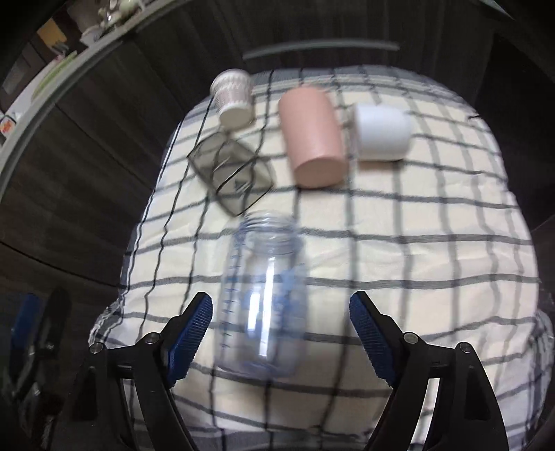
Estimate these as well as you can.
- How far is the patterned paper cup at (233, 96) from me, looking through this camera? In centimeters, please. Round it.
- 26cm
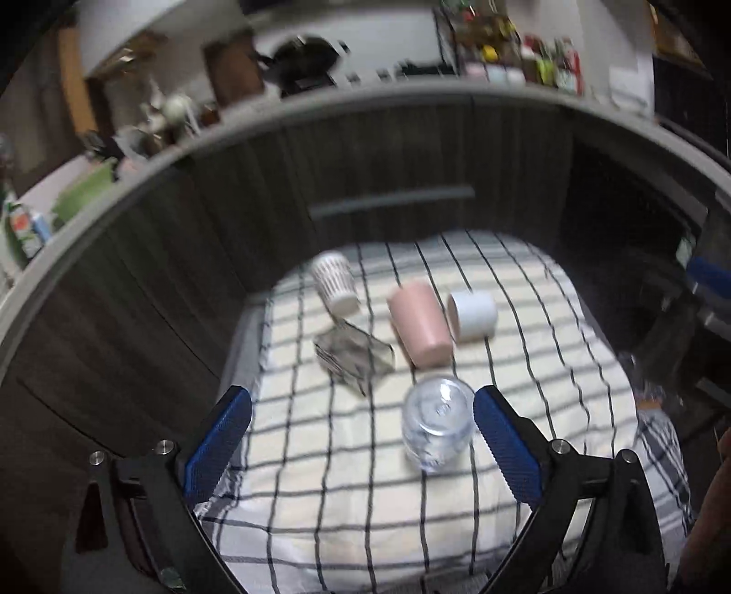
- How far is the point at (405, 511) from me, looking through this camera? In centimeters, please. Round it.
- 25cm
